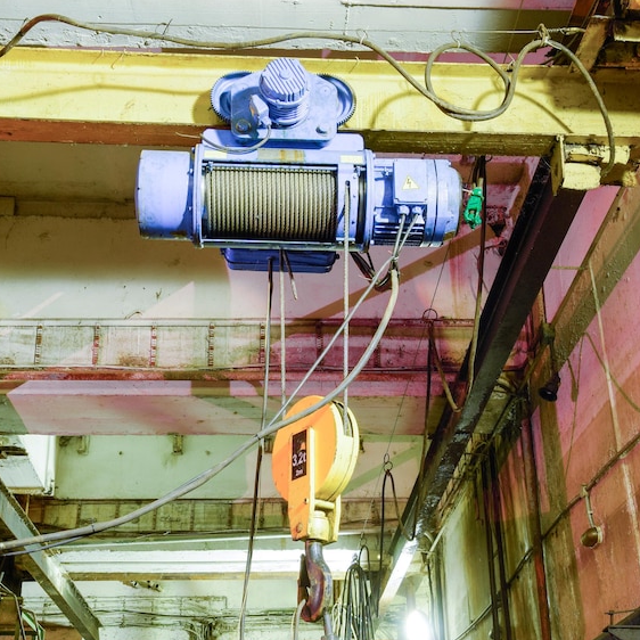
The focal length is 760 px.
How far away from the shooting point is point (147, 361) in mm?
5096

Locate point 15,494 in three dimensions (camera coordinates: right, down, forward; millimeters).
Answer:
(-3323, 1907, 8341)

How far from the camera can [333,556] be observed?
319 inches

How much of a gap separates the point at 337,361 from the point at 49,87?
2.73m

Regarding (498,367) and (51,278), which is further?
(51,278)

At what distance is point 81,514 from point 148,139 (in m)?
6.47

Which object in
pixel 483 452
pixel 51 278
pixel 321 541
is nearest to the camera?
pixel 321 541

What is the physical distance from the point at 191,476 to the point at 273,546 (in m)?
1.17

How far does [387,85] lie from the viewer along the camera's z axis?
3.02 m

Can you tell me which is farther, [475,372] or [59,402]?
[59,402]

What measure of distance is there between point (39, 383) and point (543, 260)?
344cm

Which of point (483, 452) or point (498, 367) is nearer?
point (498, 367)

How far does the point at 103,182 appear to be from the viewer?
18.3ft

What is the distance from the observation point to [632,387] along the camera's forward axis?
367 centimetres

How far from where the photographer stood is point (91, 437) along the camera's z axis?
8684mm

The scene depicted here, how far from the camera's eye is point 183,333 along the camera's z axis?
5.21 metres

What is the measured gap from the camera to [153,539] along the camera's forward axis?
8.31m

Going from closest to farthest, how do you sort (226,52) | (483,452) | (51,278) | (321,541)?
(321,541) → (226,52) → (51,278) → (483,452)

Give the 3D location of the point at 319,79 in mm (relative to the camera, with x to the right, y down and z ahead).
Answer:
(-2, -927, 2924)

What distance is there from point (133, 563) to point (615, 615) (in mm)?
5692

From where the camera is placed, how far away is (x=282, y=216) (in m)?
2.75

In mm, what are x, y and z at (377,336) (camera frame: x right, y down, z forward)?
(186, 53, 2458)

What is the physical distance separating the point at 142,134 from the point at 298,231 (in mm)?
777
